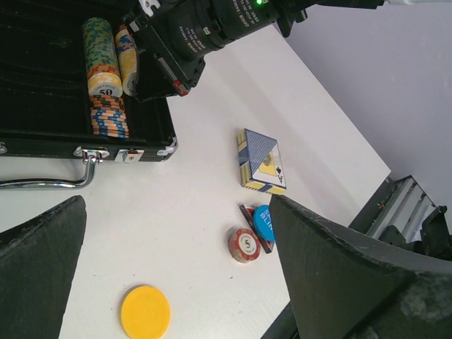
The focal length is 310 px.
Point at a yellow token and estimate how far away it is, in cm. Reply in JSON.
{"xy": [146, 311], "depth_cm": 29.9}
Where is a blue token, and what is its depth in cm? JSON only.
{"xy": [262, 220], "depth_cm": 41.0}
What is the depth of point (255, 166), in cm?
44.5
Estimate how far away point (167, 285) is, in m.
0.325
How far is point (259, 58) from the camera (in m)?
0.646
